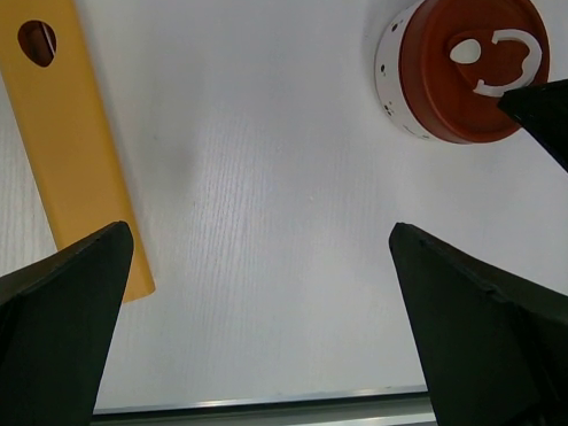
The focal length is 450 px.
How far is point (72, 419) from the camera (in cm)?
10.4
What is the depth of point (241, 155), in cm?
33.0
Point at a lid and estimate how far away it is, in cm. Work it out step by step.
Position in the image: (453, 82)
Edge pixels: (399, 60), (549, 60)
Size in the image = 549 - 399 = 150 px
Actual size ≈ 10.9 cm
Distance from the camera = focal length * actual size / size in the image = 450 * 10.9 / 150 = 32.7 cm
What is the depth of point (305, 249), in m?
0.353
